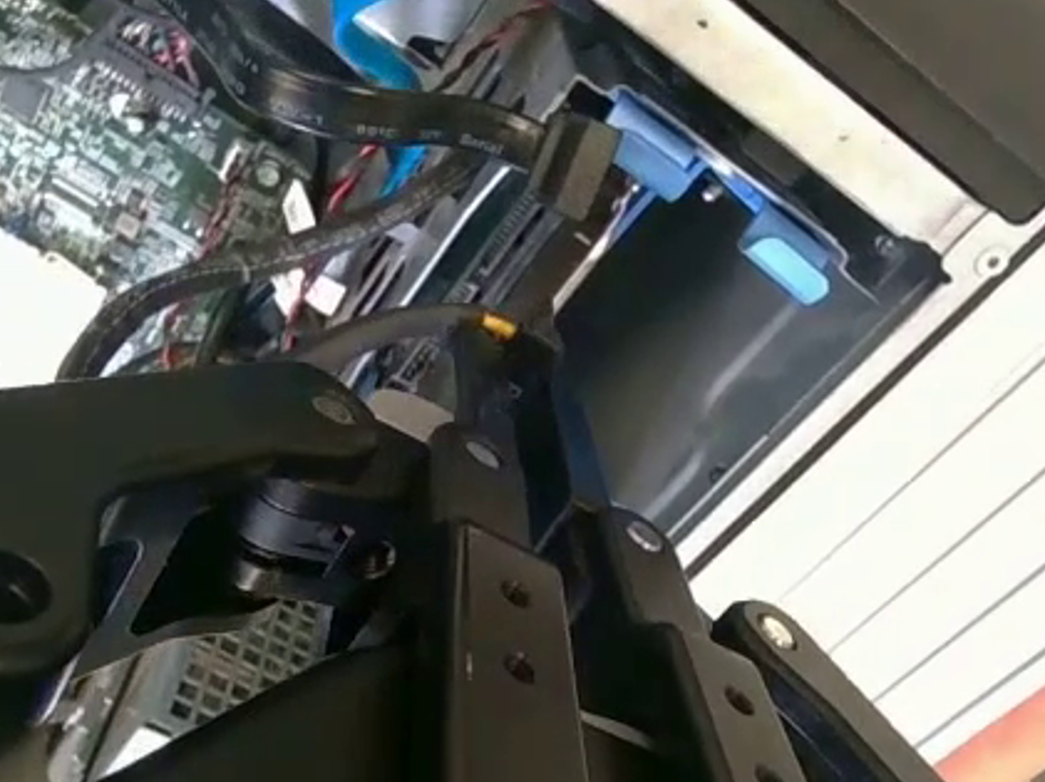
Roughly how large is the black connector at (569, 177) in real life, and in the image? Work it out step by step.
Physical size ≈ 1.3 cm
Edge pixels: (557, 213), (588, 121)
Size in pixels = √((588 - 557)² + (213 - 121)²) = 97 px
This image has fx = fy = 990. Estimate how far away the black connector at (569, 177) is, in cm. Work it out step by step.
Depth = focal length × physical size / size in pixels = 990 × 1.3 / 97 = 13.3 cm
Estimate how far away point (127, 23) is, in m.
0.277
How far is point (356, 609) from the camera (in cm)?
11.3
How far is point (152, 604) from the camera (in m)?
0.102
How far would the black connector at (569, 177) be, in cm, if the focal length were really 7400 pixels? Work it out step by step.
Depth = focal length × physical size / size in pixels = 7400 × 1.3 / 97 = 99.2 cm
